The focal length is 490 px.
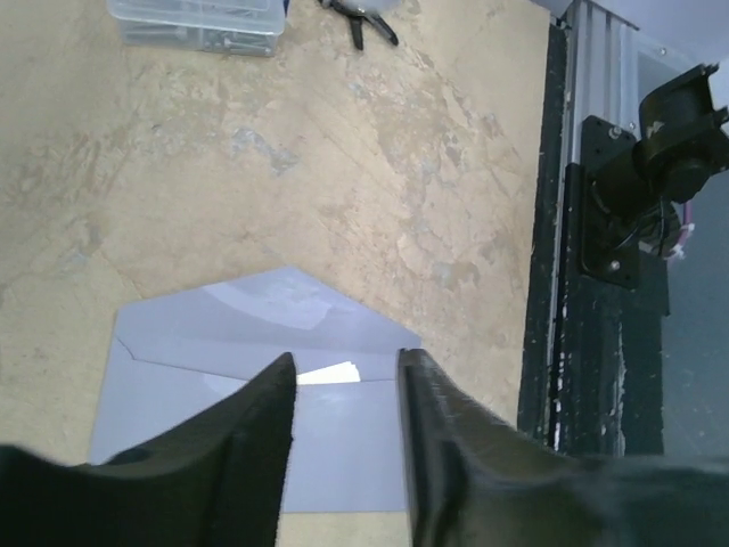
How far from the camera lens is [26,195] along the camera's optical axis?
0.344m

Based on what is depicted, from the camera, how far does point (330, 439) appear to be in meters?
0.350

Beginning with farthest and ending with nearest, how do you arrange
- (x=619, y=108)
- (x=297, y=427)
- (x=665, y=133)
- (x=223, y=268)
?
(x=619, y=108), (x=665, y=133), (x=223, y=268), (x=297, y=427)

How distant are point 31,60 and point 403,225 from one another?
316 millimetres

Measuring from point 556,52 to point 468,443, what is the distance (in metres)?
0.627

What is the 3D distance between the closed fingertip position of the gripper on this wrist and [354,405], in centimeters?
22.7

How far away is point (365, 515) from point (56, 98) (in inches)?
15.04

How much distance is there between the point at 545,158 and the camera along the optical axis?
0.518m

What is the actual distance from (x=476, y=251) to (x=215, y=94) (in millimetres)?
266

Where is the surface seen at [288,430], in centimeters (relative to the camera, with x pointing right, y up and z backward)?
(-2.1, -4.5, -13.9)

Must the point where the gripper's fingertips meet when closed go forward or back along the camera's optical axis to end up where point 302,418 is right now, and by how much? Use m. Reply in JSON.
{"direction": "forward", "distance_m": 0.200}

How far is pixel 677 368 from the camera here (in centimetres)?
46.5

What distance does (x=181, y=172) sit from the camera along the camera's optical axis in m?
0.385

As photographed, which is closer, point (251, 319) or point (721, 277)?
point (251, 319)

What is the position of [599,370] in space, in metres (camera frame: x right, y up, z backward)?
(0.215, -0.089, -0.436)

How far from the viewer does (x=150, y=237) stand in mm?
361

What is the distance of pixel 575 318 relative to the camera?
451 mm

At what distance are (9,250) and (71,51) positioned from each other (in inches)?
6.72

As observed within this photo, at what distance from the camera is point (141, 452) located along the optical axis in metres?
0.078

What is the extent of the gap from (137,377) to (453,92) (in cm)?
39.8

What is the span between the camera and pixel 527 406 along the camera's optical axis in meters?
0.409

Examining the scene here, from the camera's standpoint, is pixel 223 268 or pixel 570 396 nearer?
pixel 223 268

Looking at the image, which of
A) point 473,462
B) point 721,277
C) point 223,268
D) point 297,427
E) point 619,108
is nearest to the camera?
point 473,462

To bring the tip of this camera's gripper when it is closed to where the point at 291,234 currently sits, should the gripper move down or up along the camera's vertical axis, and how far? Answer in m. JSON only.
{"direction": "up", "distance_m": 0.057}

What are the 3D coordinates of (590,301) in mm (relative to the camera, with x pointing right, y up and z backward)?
(218, -27, -462)

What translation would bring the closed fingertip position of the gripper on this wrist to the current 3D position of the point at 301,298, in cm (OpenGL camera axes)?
(-4.3, 0.8, -20.9)
